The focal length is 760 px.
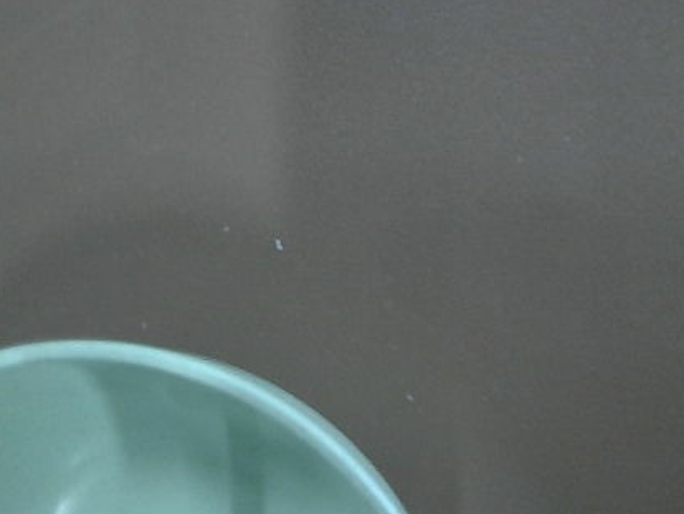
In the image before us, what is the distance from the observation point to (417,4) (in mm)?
177

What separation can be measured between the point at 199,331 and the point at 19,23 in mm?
91

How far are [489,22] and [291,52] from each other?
4.8 cm

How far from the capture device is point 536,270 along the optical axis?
0.572 feet

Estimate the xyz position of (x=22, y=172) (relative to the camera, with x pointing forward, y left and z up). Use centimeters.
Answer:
(19.4, 8.1, 2.1)

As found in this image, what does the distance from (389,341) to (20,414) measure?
0.269ft

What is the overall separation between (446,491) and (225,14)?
0.125m

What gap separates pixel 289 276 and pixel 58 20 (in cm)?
8.8

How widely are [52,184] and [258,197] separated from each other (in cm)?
5.3

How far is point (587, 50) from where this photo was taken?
0.172m

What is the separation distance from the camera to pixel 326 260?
182mm

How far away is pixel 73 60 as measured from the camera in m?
0.191

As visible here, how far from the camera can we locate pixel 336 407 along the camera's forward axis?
18.2 centimetres

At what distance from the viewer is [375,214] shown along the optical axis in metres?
0.180

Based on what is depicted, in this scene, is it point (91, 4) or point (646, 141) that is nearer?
point (646, 141)

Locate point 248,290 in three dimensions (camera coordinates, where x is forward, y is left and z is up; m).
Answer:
(0.185, 0.022, -0.008)

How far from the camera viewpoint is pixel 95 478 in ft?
0.597

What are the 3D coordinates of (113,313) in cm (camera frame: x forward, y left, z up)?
(19.1, 5.6, -1.4)

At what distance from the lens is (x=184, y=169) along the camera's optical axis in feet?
0.614
